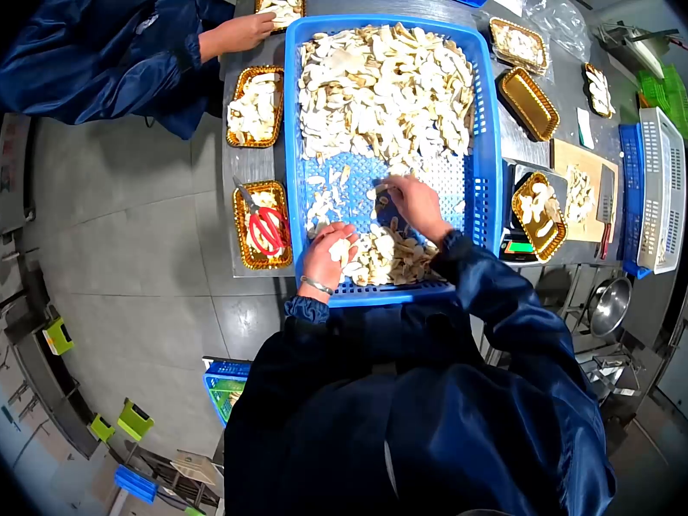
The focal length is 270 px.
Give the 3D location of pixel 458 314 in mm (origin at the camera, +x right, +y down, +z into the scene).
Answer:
(209, 104, 445)

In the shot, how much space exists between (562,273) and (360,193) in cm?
166.0

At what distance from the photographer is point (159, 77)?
0.910 feet

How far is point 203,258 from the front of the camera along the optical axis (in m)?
1.33

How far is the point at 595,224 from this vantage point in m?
0.54

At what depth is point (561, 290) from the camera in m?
1.35

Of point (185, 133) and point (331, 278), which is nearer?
point (331, 278)

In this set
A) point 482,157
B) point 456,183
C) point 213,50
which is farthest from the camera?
point 456,183

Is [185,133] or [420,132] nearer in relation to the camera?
[420,132]

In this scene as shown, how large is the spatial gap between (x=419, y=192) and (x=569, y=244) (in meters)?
0.56

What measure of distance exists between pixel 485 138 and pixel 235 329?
148.1 centimetres

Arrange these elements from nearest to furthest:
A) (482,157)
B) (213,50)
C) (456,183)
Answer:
(213,50) < (482,157) < (456,183)

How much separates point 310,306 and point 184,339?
151.6 centimetres

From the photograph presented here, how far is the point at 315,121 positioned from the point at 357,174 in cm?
14.5

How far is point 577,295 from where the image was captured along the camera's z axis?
134.6 cm

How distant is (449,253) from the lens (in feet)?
1.28

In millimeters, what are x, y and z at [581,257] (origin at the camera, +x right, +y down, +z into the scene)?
(780, -1, 607)

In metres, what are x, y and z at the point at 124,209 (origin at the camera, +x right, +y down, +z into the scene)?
(-1.401, -0.310, 1.234)

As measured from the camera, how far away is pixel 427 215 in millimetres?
426

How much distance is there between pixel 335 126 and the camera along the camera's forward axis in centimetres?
46.4

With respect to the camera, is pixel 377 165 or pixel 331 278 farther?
pixel 377 165

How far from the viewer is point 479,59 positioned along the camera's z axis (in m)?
0.38

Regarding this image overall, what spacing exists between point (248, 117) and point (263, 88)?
0.07 m
